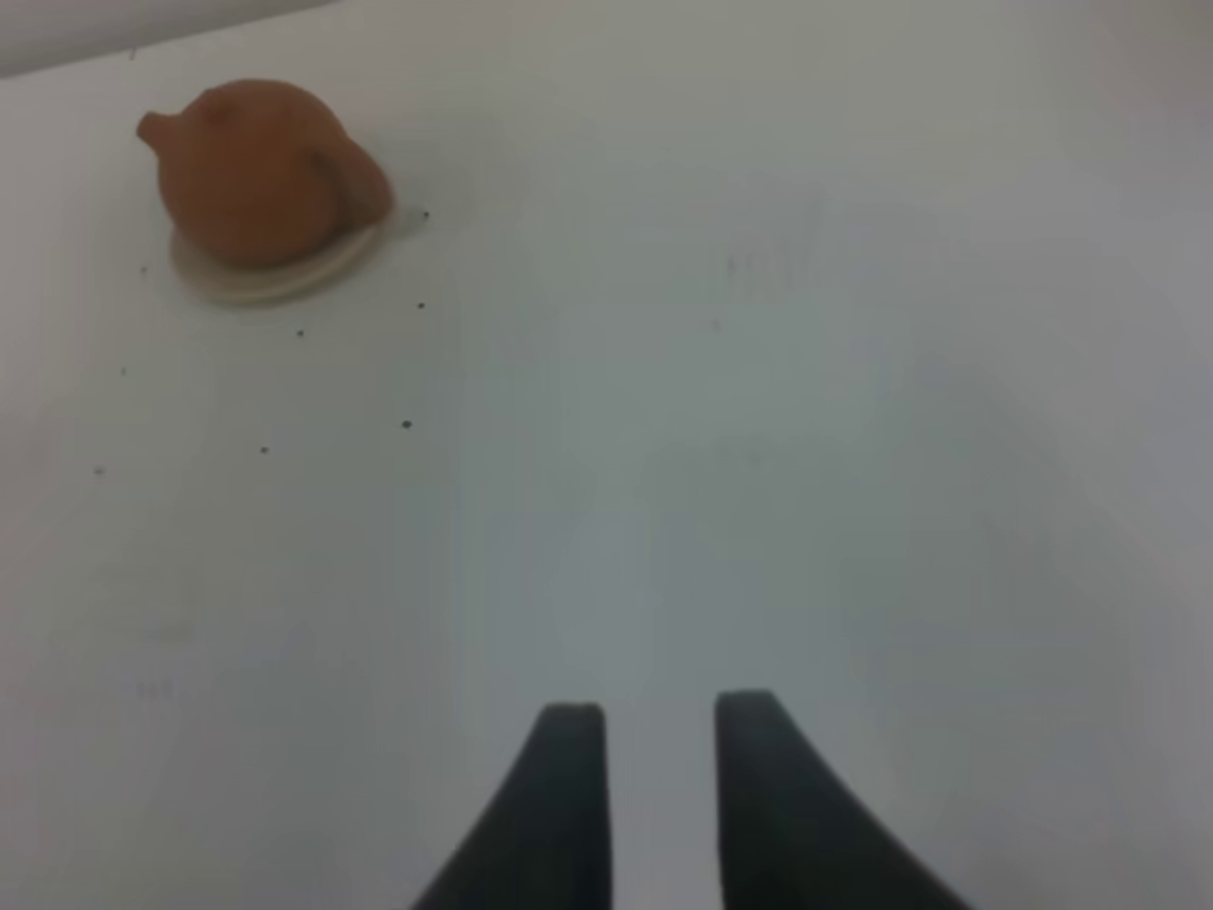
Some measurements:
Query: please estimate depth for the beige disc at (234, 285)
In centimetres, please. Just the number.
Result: 54.7
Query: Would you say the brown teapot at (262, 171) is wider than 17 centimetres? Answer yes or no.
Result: No
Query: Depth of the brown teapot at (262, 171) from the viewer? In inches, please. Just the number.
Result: 19.8
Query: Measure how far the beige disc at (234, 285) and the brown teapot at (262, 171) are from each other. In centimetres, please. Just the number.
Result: 6.6
